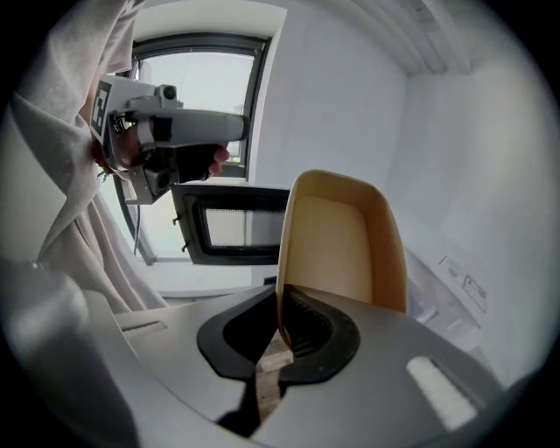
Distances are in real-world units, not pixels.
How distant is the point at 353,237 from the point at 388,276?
0.066 metres

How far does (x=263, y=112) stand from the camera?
0.438 meters

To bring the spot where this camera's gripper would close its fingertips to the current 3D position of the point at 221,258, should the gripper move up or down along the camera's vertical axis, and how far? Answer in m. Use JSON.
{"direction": "down", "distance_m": 0.050}

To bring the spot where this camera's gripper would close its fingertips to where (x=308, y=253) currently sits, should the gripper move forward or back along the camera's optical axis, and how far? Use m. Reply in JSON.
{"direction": "forward", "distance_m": 0.036}

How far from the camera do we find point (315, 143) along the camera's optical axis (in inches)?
23.31

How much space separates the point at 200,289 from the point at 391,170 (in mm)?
1734

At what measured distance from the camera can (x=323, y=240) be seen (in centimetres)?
14.8

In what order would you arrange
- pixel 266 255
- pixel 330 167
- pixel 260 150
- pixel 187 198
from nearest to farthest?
pixel 187 198
pixel 266 255
pixel 260 150
pixel 330 167

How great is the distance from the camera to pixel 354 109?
541 mm

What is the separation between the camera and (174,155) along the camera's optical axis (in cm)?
11.6

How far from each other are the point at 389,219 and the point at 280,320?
0.167 m

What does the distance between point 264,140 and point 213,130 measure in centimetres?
49.8

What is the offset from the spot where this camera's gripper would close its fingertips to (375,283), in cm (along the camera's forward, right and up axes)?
(3.2, 12.9, -2.5)

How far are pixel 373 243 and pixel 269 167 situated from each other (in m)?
0.528

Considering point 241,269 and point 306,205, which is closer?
point 306,205

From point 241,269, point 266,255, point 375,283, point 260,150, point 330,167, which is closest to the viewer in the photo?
point 375,283

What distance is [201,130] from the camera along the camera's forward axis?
0.264ft

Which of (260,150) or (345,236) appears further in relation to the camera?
(260,150)

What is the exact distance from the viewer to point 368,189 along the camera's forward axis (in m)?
0.149

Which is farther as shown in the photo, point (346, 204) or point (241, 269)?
point (241, 269)

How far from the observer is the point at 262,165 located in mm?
555

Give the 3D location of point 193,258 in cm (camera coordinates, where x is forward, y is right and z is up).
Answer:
(32.9, -24.7, -10.4)

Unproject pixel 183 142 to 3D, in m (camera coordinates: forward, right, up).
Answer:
(0.082, -0.078, 0.064)

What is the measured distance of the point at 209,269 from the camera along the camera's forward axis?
0.999 metres

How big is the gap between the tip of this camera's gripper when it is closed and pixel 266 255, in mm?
274

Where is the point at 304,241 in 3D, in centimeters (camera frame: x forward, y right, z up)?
(14.4, 2.6, -2.1)

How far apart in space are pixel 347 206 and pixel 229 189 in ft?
0.713
